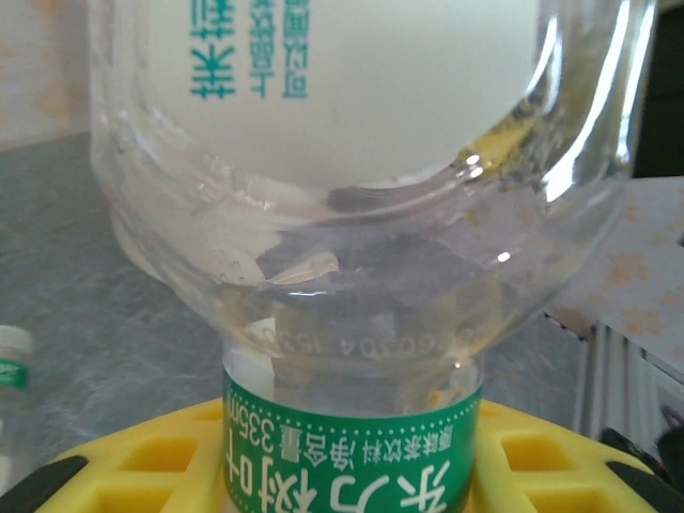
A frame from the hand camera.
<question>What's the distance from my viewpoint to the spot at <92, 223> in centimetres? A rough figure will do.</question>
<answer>~45 centimeters</answer>
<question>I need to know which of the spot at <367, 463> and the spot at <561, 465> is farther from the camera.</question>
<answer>the spot at <561, 465></answer>
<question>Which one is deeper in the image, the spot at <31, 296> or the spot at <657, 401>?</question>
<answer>the spot at <657, 401></answer>
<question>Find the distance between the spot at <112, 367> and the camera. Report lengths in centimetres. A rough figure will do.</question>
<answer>~35 centimeters</answer>
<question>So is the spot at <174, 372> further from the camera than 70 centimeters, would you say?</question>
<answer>no</answer>
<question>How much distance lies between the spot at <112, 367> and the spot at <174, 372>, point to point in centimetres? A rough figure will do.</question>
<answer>~5 centimeters</answer>
